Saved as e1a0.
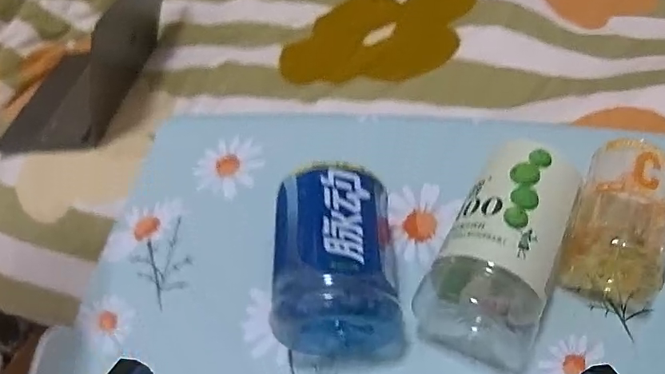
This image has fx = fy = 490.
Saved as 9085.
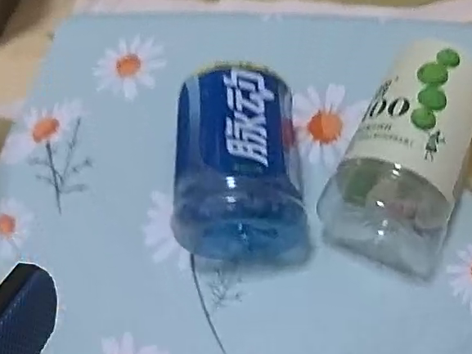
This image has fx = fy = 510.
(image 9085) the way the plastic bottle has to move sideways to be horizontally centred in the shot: left.
